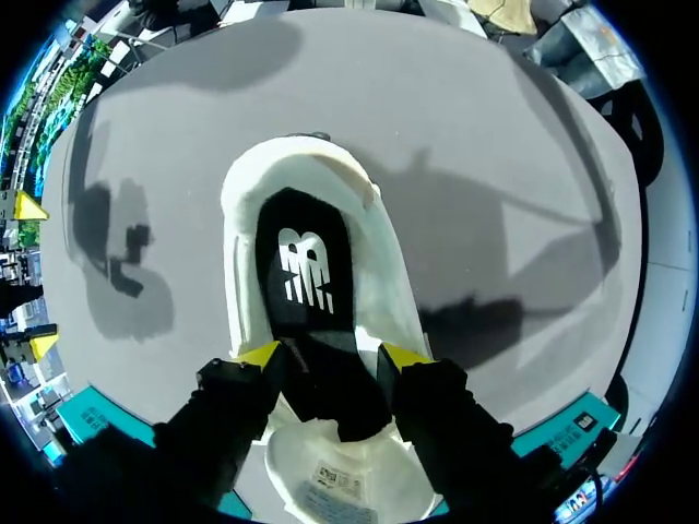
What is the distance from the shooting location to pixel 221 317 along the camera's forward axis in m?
0.19

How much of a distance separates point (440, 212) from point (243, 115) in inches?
8.02

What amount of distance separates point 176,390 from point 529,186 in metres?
0.48

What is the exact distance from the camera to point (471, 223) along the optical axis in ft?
0.60

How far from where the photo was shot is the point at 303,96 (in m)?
0.17

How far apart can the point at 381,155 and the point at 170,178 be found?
0.21m

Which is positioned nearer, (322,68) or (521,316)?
(322,68)

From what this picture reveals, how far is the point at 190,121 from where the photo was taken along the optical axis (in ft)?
0.57

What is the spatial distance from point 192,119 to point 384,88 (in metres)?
0.20

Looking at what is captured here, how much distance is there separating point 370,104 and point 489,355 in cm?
27.9

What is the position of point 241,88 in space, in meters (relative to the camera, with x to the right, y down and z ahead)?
(-0.101, -0.175, 0.170)

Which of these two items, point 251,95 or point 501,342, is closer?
point 251,95

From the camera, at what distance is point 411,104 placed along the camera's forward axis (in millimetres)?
173

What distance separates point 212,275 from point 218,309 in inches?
1.27

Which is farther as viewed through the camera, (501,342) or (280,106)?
(501,342)

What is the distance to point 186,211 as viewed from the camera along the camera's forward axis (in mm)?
183

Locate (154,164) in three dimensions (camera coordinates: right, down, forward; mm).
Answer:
(-207, -107, 176)

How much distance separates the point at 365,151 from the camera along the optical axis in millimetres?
178

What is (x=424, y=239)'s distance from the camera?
0.609 ft

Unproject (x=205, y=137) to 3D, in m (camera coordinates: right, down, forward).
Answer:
(-0.134, -0.122, 0.175)

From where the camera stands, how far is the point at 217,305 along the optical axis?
19.1 centimetres
